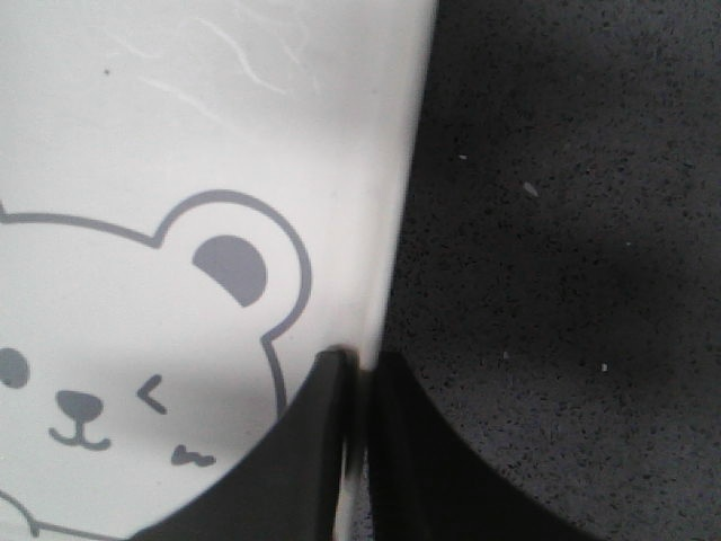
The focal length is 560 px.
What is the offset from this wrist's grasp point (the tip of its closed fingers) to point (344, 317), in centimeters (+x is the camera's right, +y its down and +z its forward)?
(-0.4, -1.5, 0.4)

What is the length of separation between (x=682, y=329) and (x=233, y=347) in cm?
18.8

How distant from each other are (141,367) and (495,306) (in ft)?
0.488

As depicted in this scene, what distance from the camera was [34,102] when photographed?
0.394ft

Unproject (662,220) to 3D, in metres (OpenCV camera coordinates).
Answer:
(0.123, -0.013, 0.229)

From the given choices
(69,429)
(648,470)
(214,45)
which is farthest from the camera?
(648,470)

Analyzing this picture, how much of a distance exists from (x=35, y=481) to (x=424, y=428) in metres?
0.116

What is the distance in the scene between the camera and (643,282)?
0.752ft

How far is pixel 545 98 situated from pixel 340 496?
20.6 cm

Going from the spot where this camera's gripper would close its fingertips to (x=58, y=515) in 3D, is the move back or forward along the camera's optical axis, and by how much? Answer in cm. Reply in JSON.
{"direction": "forward", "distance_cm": 2.8}

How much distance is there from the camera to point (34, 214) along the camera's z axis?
0.127 meters

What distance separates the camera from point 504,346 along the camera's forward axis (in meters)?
0.234

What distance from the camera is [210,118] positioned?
12.0 centimetres

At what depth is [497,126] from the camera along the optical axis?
23.4cm

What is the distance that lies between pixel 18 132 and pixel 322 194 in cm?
6.9

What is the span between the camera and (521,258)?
234 mm

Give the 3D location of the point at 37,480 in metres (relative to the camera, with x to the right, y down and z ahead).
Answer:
(-0.083, 0.059, 0.146)

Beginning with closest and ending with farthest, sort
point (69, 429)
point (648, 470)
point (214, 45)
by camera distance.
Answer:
point (214, 45)
point (69, 429)
point (648, 470)

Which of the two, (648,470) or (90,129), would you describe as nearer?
(90,129)

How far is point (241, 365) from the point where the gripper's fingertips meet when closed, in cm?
2.9

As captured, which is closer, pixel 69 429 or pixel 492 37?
pixel 69 429

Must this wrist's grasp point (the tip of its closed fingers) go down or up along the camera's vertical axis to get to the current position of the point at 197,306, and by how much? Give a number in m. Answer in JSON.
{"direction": "up", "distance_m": 0.018}

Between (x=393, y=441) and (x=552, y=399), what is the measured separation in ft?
0.561

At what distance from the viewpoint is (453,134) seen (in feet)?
0.773

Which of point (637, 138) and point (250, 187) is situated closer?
point (250, 187)

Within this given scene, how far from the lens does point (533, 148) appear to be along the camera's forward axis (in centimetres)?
23.3

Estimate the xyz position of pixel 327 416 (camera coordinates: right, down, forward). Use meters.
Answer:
(-0.005, 0.026, 0.088)
